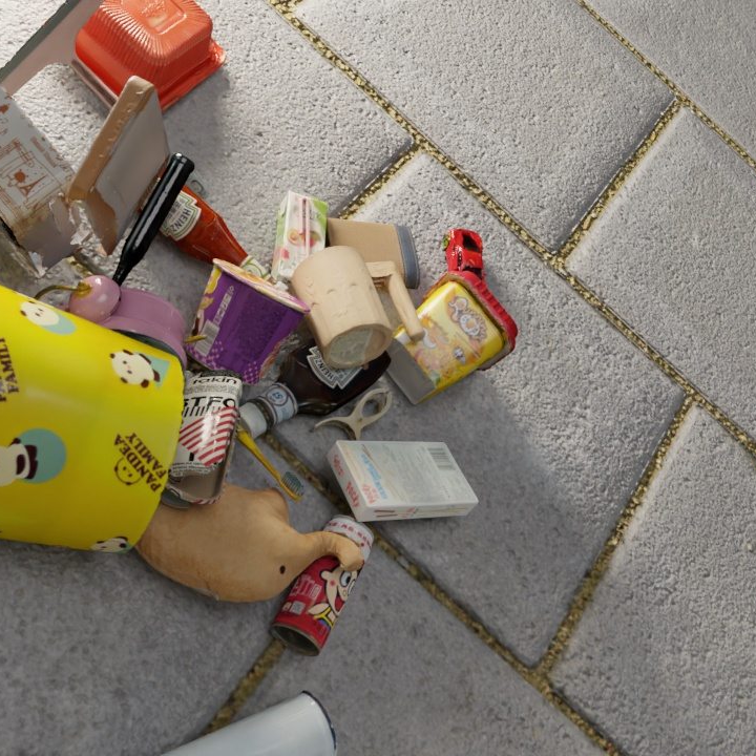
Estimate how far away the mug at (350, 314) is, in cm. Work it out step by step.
Edges: (326, 247), (375, 358)
True span parallel to the image plane ≈ 13.0 cm
Apparent span = √((375 − 326)² + (358 − 247)²) = 121 px
Focal length ≈ 960 px
Distance = focal length × true span / apparent span = 960 × 13.0 / 121 = 103.1 cm
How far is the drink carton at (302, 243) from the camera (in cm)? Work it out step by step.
Edges: (298, 193), (286, 288)
True span parallel to the image plane ≈ 11.0 cm
Apparent span = √((298 − 286)² + (288 − 193)²) = 96 px
Distance = focal length × true span / apparent span = 960 × 11.0 / 96 = 110.0 cm
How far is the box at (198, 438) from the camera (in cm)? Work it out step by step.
Edges: (217, 370), (190, 507)
True span parallel to the image plane ≈ 13.0 cm
Apparent span = √((217 − 190)² + (507 − 370)²) = 140 px
Distance = focal length × true span / apparent span = 960 × 13.0 / 140 = 89.1 cm
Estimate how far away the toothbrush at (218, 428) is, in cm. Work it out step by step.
Edges: (188, 378), (299, 499)
True span parallel to the image plane ≈ 16.5 cm
Apparent span = √((299 − 188)² + (499 − 378)²) = 164 px
Distance = focal length × true span / apparent span = 960 × 16.5 / 164 = 96.6 cm
